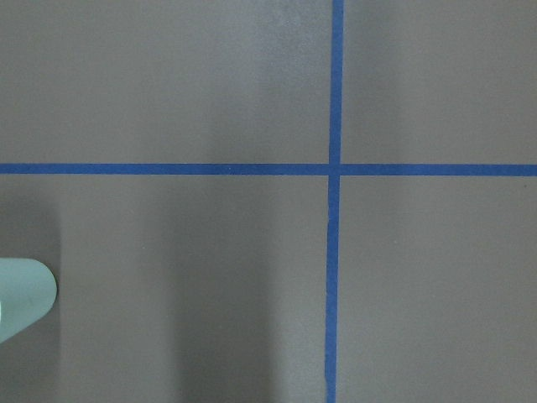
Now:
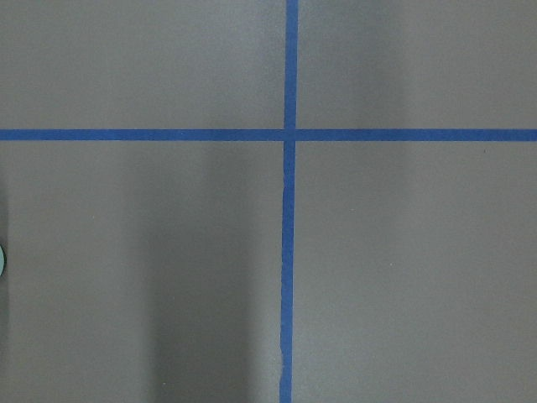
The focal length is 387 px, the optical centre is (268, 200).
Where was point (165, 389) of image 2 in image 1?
out of view
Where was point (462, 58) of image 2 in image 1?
[502, 96]
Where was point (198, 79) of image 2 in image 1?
[246, 115]
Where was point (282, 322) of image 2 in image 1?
[327, 352]
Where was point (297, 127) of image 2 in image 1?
[341, 161]
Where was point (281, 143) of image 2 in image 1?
[326, 177]
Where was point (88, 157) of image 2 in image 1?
[139, 190]
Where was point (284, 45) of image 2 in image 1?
[329, 84]
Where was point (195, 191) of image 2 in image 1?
[242, 223]
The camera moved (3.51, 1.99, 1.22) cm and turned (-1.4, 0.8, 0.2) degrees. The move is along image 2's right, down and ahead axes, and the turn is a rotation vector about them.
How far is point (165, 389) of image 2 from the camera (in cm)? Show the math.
Same point in image 1: out of view, so can't triangulate
Depth by eye ≈ 33.4 cm
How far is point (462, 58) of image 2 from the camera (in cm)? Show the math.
Same point in image 1: (502, 96)
Lens distortion: small
Without the rotation = (502, 96) rotated by (1.4, -0.8, -0.2) degrees = (496, 86)
Shift in x = 496 − 462 = 34 px
Pixels from centre = 496 − 268 = 228 px
Depth = (focal length × move right − pixels from centre × move ahead) ÷ shift = (387 × 3.51 − 228 × 1.22) ÷ 34 = (1358.37 − 278.16) ÷ 34 = 1080.21 ÷ 34 = 31.8 cm
